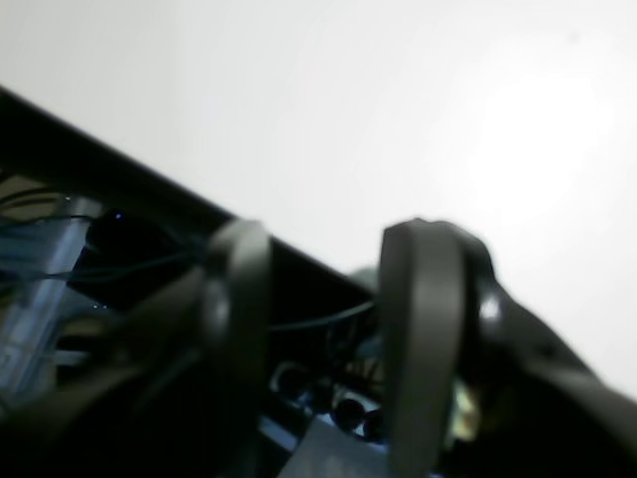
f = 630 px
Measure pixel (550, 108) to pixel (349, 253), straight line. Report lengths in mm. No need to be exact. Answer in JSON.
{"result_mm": 54}
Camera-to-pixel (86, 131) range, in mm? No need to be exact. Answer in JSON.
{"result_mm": 153}
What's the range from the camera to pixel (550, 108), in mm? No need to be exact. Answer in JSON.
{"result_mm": 137}
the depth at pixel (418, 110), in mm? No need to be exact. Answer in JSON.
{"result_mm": 141}
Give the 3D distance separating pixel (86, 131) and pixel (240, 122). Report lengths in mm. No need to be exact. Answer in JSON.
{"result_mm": 38}
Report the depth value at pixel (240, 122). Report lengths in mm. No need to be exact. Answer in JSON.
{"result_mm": 147}
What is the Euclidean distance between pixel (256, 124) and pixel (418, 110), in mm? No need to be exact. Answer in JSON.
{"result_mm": 37}
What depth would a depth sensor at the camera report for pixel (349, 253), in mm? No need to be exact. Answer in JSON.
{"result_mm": 139}
